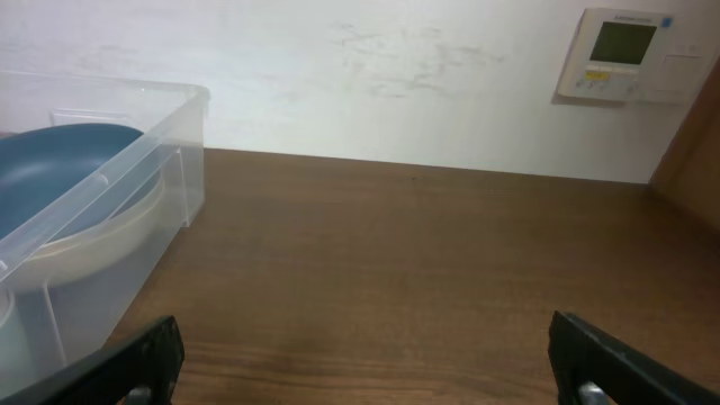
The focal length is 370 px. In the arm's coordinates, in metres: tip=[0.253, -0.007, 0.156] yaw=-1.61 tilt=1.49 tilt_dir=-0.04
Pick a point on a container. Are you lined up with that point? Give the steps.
Container: at (75, 264)
Spot straight below the gripper: below the image
Gap right in the image ≈ -0.173 m
Gap up in the image ≈ 0.112 m
Image right, in the arm's axes = (cos(yaw), sin(yaw)) = (cos(-1.61), sin(-1.61)) = (-0.039, -0.999)
Image up, in the arm's axes = (-sin(yaw), cos(yaw)) = (0.999, -0.039)
Move = gap right * image right + gap up * image up = -0.173 * (-0.039, -0.999) + 0.112 * (0.999, -0.039) = (0.119, 0.168) m
Goal = tip + move = (0.253, -0.007) + (0.119, 0.168) = (0.372, 0.161) m
Distance to move = sqrt(0.119^2 + 0.168^2) = 0.206 m
Lined up (within 0.02 m)? 0.206 >= 0.02, so no
